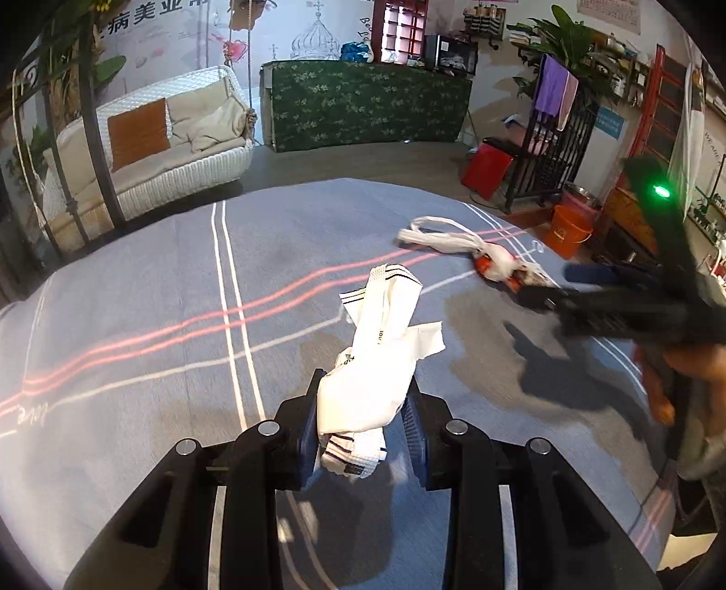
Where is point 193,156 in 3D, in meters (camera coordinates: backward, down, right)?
(-0.958, -0.612, -0.741)

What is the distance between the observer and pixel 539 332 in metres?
0.223

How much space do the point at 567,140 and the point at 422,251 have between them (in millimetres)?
2326

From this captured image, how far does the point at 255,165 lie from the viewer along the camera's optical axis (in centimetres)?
174.6

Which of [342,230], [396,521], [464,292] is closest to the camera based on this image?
[396,521]

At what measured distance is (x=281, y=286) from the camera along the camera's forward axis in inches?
9.49

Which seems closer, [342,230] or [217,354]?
[217,354]

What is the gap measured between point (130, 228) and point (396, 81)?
2190 millimetres

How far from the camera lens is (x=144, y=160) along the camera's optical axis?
1.004m

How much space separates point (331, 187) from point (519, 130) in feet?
4.941

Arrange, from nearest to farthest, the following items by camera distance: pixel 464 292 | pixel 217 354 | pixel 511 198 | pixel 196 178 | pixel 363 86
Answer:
pixel 217 354 < pixel 464 292 < pixel 196 178 < pixel 511 198 < pixel 363 86

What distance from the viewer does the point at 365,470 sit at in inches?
3.34

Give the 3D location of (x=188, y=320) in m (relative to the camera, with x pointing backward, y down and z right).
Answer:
(-0.208, 0.020, -0.150)

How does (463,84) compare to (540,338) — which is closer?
(540,338)

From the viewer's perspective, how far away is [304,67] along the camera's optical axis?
1502 millimetres

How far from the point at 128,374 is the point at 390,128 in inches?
99.04

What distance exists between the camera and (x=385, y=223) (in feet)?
1.039

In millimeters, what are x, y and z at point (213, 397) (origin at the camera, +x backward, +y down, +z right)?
(-165, 70, -104)

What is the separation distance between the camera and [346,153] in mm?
1929

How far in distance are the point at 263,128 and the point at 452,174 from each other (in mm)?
1561

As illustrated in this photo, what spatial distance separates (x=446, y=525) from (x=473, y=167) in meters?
1.857

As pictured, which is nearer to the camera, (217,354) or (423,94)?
(217,354)

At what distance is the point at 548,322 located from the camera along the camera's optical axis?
0.232 metres
